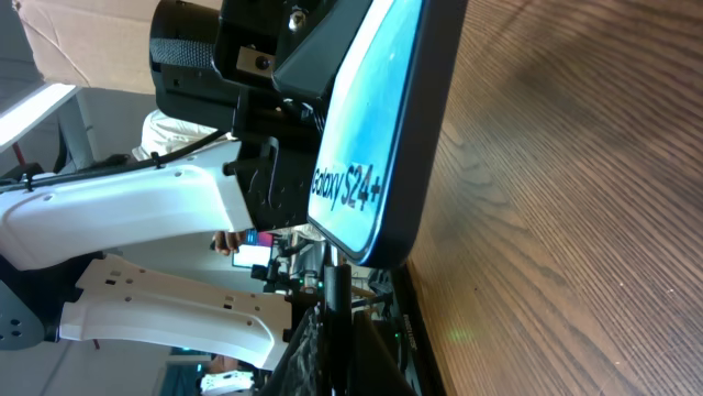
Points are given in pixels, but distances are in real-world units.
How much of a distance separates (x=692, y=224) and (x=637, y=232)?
2.5cm

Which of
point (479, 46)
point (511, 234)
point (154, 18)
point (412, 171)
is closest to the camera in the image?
point (412, 171)

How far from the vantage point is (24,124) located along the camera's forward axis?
2.935 metres

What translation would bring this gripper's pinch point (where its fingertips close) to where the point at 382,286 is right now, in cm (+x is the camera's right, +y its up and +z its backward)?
(4.8, -8.8, -39.1)

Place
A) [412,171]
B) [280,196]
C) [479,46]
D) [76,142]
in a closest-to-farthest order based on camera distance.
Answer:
[412,171]
[280,196]
[479,46]
[76,142]

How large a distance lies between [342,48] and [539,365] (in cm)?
24.4

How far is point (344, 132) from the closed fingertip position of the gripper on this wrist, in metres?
0.052

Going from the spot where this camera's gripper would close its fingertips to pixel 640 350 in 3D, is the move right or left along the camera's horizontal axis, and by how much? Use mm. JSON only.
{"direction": "right", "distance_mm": 148}

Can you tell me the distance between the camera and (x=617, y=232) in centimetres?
19.5

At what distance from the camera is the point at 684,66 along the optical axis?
0.170 metres

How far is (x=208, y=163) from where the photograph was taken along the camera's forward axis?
25.7 cm

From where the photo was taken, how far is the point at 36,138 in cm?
332.4

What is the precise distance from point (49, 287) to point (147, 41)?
2.007ft

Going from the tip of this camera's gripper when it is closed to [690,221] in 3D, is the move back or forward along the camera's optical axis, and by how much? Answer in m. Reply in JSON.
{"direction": "forward", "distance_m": 0.068}

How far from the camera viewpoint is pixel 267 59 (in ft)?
0.507

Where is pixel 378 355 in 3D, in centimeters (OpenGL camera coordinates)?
(0.6, -3.0, -6.7)

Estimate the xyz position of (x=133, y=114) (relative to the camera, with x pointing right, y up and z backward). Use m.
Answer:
(-2.183, 0.828, -3.600)

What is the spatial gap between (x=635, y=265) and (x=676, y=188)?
0.142 ft

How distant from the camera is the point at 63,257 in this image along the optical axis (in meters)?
0.274

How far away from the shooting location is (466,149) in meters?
0.362

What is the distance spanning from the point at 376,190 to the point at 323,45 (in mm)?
74

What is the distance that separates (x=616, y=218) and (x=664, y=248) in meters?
0.028

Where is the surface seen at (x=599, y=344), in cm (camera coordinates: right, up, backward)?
(14.3, -8.4, -20.0)

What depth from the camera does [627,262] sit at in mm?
188

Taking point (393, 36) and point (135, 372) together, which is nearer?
point (393, 36)

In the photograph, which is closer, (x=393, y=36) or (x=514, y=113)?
(x=393, y=36)

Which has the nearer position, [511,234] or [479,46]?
[511,234]
